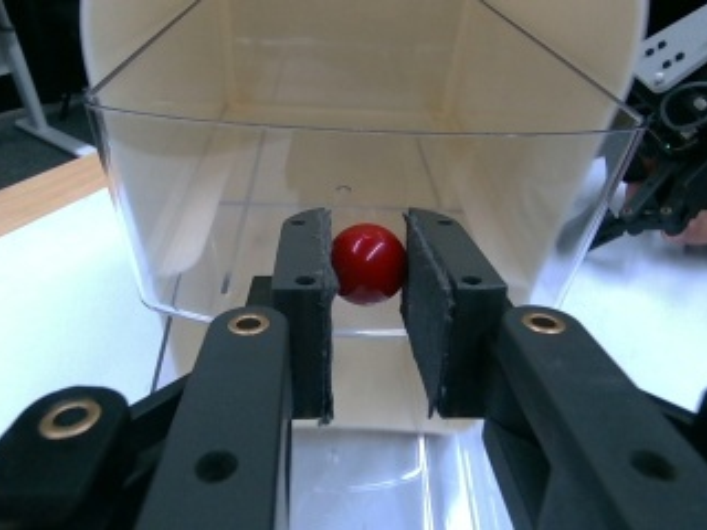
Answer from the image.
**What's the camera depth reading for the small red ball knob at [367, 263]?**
roughly 0.108 meters

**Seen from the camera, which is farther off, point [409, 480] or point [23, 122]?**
point [23, 122]

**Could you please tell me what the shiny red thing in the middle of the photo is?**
It is a glossy red ball that looks like a small round knob.

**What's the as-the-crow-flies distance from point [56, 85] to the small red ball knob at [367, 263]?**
roughly 2.492 meters

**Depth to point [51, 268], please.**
roughly 0.302 meters

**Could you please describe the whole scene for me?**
A dark gripper reaches toward a clear plastic container with a cream-coloured interior, with a red ball between its jaws. The container is on a white surface with a wooden edge at the left. Part of some black and silver equipment can be seen at the right.

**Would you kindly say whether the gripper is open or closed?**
Partly open, around an object.

